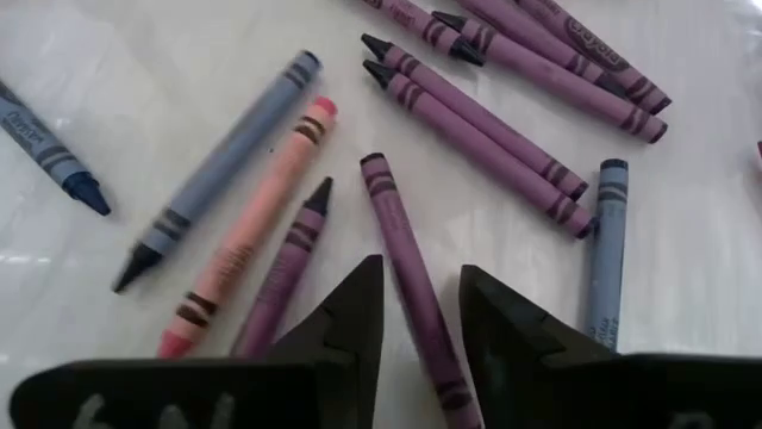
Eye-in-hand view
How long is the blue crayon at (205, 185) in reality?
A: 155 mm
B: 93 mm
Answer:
B: 93 mm
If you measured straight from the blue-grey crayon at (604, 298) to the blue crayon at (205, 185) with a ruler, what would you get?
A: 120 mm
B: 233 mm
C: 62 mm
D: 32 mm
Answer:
A: 120 mm
